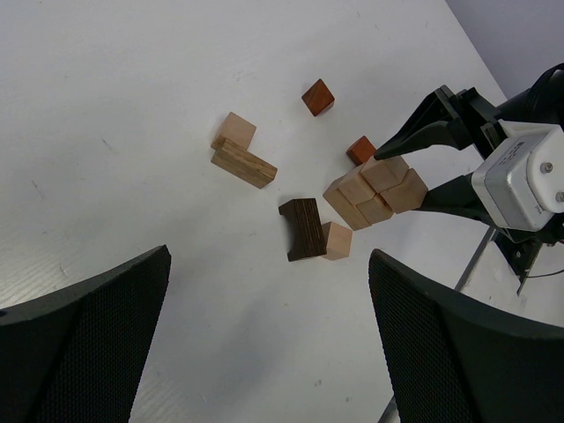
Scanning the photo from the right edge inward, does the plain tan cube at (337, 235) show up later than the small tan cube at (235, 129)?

no

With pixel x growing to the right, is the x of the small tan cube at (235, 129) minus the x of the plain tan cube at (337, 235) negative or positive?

negative

